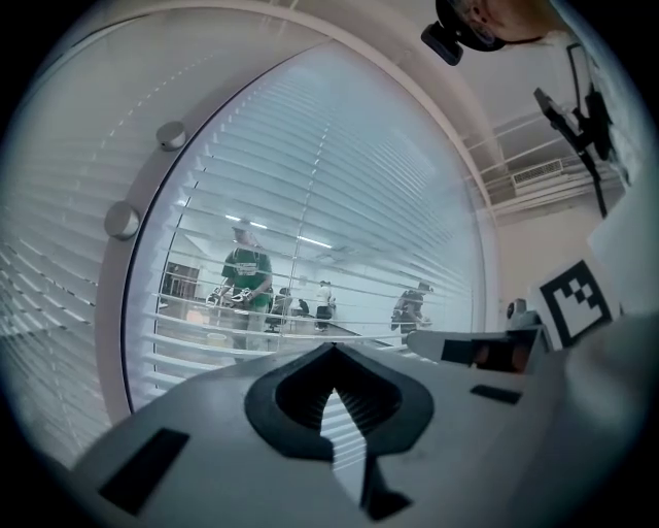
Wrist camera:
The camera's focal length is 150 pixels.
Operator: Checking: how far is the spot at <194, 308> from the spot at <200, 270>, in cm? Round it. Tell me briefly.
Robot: approx 4 cm
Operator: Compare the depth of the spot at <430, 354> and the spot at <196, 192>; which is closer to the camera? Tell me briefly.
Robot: The spot at <196, 192> is nearer the lens.
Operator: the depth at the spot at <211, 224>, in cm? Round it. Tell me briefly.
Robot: The depth is 13 cm.
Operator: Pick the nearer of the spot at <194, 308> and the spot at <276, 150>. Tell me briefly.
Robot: It looks like the spot at <194, 308> is nearer.
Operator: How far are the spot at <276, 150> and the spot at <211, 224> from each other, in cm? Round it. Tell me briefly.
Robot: I get 12 cm.
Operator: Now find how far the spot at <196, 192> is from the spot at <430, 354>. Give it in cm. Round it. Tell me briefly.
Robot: About 30 cm apart.
